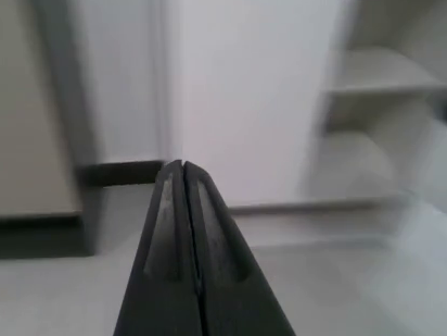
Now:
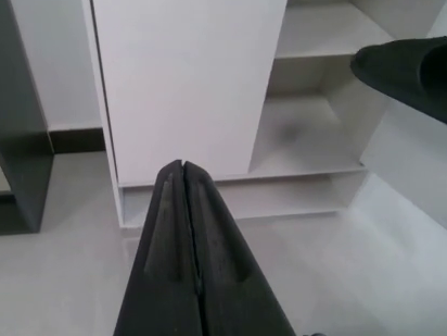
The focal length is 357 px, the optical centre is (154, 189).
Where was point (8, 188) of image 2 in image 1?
[74, 209]
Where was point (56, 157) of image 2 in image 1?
[110, 188]
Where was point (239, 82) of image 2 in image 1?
[293, 113]
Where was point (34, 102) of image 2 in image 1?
[93, 137]
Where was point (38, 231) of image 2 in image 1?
[93, 254]
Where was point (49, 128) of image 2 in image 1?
[102, 162]
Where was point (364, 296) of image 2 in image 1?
[420, 324]
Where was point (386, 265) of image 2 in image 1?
[440, 294]
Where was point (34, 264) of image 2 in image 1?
[91, 285]
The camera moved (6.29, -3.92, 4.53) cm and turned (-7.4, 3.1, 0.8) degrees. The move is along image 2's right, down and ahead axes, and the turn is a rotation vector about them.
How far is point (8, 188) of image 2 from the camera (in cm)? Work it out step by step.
Same point in image 1: (74, 209)
Lens distortion: small
Corrected for the turn = (74, 209) rotated by (7.4, -3.1, -0.8) degrees = (53, 164)
Parallax in x = 53 - 8 = 45 px
Pixels from centre = 53 - 154 = -101 px
Depth = (focal length · move right - pixels from centre · move ahead) / parallax = (357 · 6.29 - (-101) · 4.53) / 45 = (2245.53 - (-457.53)) / 45 = 2703.06 / 45 = 60.1 cm
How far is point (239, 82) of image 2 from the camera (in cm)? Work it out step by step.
Same point in image 1: (293, 113)
Lens distortion: small
Corrected for the turn = (293, 113) rotated by (7.4, -3.1, -0.8) degrees = (274, 63)
Parallax in x = 274 - 239 = 35 px
Pixels from centre = 274 - 154 = 120 px
Depth = (focal length · move right - pixels from centre · move ahead) / parallax = (357 · 6.29 - 120 · 4.53) / 35 = (2245.53 - 543.6) / 35 = 1701.93 / 35 = 48.6 cm
